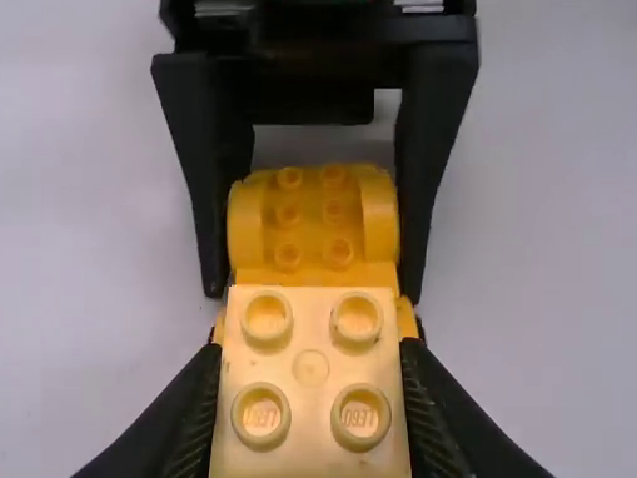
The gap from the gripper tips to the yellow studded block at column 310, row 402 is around 13 mm.
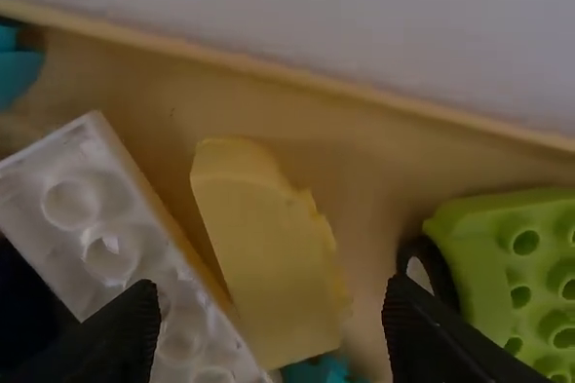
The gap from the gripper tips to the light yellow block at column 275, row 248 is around 17 mm.
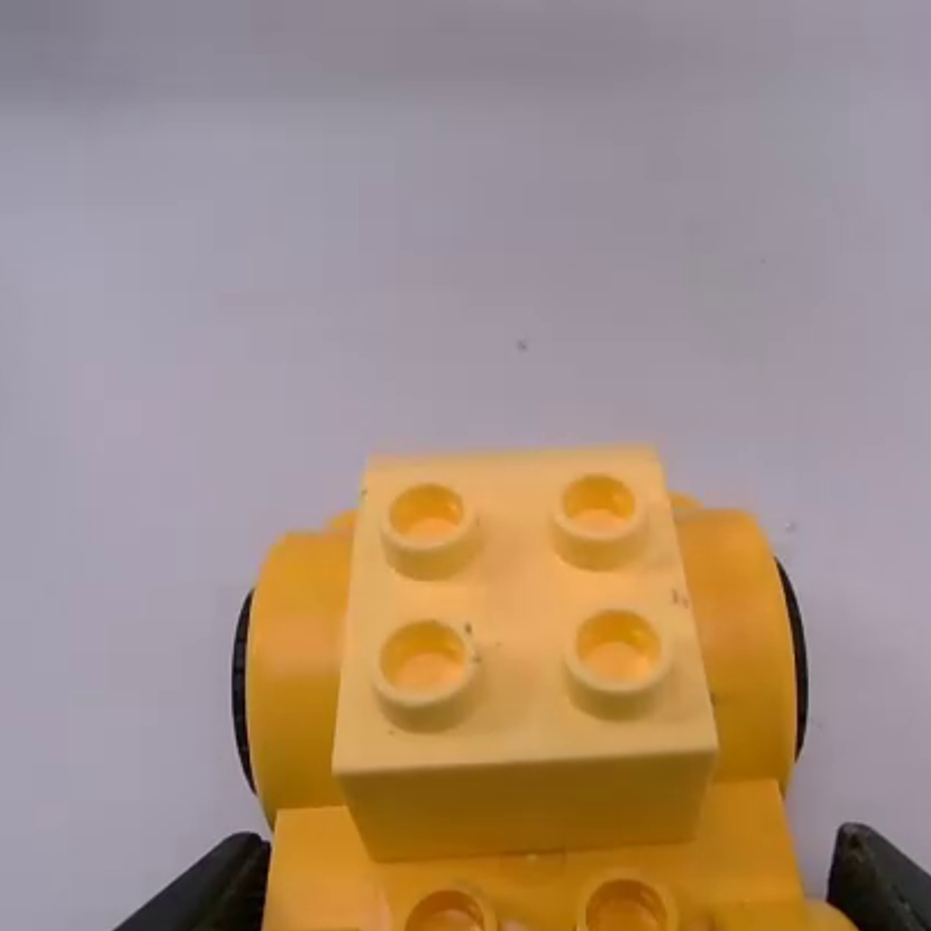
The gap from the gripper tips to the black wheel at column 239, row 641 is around 42 mm.
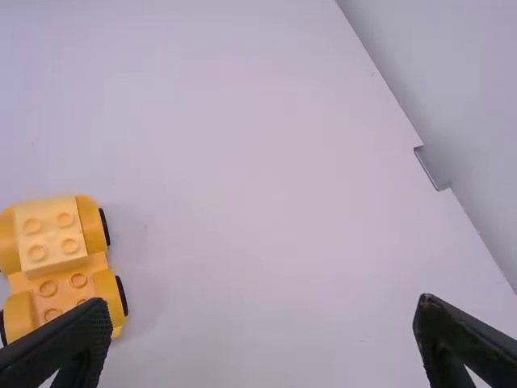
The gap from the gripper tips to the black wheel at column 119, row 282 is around 142 mm.
